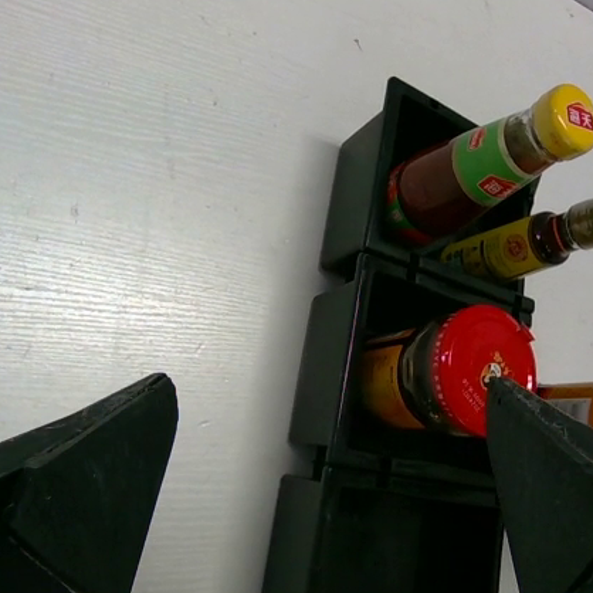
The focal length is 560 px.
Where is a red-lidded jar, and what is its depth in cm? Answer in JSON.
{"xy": [426, 375], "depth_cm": 26.7}
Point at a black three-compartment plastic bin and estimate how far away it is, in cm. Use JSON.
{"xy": [385, 553], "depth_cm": 38.3}
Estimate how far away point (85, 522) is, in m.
0.101
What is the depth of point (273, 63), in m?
0.395
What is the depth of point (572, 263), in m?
0.536
